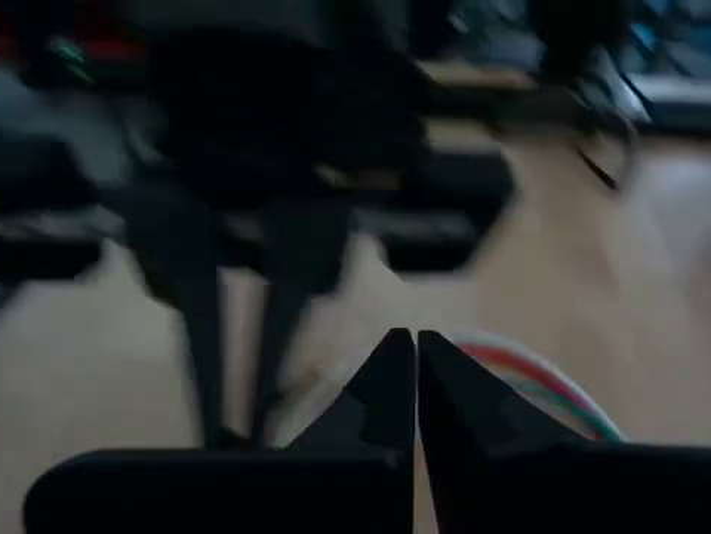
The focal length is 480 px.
Check: pixel (108, 227) nearer than 0.07 meters to camera?
[a] No [b] Yes
a
how far is it pixel (705, 189) to pixel (320, 427)
[a] 1.364 meters [b] 0.814 meters [c] 0.486 meters [d] 2.286 meters
c
How long would a straight line from pixel (693, 371) to pixel (642, 97) be?
[a] 0.356 meters [b] 0.641 meters
a
